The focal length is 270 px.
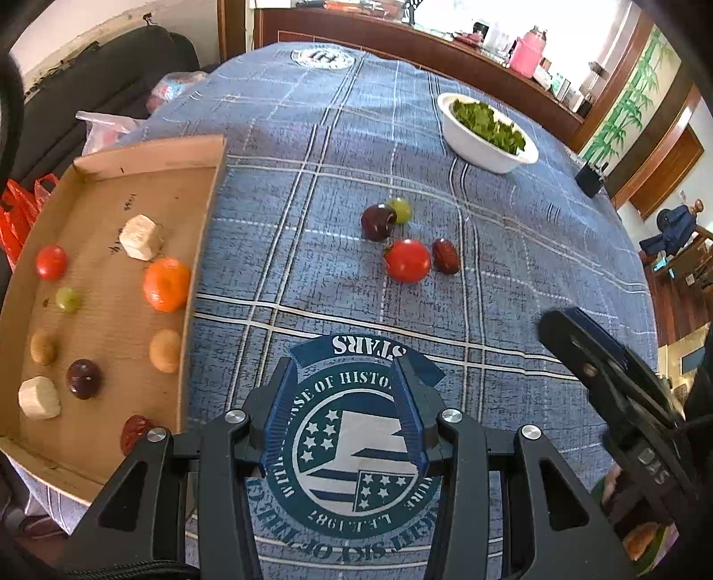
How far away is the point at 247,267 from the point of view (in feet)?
0.642

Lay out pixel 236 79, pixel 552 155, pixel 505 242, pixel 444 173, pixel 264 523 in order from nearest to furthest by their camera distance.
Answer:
pixel 264 523 → pixel 505 242 → pixel 444 173 → pixel 236 79 → pixel 552 155

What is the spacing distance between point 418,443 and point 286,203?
211 millimetres

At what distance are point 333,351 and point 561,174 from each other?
1.744ft

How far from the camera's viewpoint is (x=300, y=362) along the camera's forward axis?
0.563ft

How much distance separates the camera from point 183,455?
0.062 metres

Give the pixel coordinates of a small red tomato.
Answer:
(51, 263)

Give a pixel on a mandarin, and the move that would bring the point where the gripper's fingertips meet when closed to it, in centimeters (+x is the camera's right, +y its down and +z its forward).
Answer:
[166,283], offset (-11.1, -4.0, 1.7)

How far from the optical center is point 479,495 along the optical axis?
0.148ft

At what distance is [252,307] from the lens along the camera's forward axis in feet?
0.598

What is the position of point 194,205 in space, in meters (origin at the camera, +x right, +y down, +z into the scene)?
(-0.131, -0.076, 0.209)

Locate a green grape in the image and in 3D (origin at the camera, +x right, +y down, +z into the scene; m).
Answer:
(400, 210), at (0.048, -0.069, 0.222)

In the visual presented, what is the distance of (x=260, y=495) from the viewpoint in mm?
129

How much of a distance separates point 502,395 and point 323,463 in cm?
14.2

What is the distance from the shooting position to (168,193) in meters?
0.210

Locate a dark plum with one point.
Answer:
[83,378]

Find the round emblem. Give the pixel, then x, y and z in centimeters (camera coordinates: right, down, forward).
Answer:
(348, 451), at (0.3, 9.8, 15.1)

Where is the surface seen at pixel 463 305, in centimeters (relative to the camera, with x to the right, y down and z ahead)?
(9.7, 1.1, 20.7)

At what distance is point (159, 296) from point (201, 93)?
359mm

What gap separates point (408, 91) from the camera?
38.1 centimetres

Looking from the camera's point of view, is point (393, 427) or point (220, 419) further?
point (393, 427)
